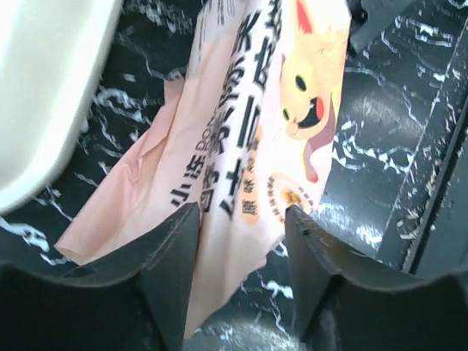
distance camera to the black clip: 0.355 meters
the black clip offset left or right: Right: 0.144 meters
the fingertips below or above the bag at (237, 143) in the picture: Below
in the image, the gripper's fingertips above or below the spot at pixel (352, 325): Above
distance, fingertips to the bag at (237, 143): 0.031 meters
